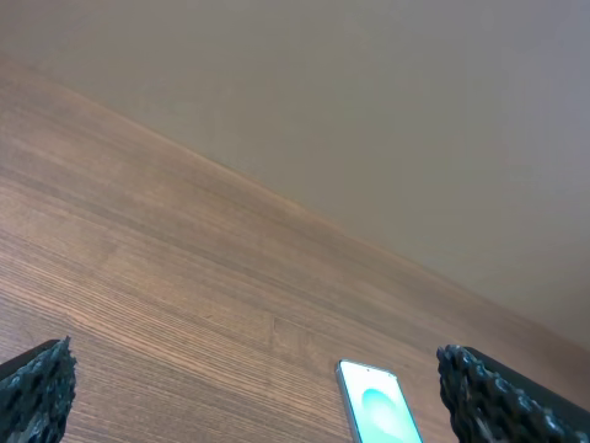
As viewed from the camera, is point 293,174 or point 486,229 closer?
point 293,174

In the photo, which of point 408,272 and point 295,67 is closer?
point 295,67

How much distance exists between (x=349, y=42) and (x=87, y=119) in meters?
0.361

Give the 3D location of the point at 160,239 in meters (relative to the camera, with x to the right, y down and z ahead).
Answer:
(-0.136, 0.018, 0.393)

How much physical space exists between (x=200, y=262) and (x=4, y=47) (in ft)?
1.436

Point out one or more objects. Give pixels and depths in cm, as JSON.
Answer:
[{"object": "phone", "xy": [376, 406], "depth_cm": 35.6}]

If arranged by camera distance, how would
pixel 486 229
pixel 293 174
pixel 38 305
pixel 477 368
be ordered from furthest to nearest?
pixel 486 229 → pixel 293 174 → pixel 38 305 → pixel 477 368

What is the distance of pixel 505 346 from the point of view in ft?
2.053

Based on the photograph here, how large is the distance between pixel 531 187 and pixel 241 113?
460mm

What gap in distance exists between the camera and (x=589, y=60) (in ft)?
1.813

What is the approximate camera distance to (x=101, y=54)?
0.530m

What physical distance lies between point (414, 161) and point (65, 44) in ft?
1.726

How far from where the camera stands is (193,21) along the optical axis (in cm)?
51.4

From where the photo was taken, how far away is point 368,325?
0.468m

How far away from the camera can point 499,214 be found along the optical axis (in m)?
0.662

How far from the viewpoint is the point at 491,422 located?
8.4 centimetres

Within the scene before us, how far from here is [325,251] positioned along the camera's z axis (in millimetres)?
561

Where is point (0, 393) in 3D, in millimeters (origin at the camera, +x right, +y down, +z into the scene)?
(-52, 30, 66)
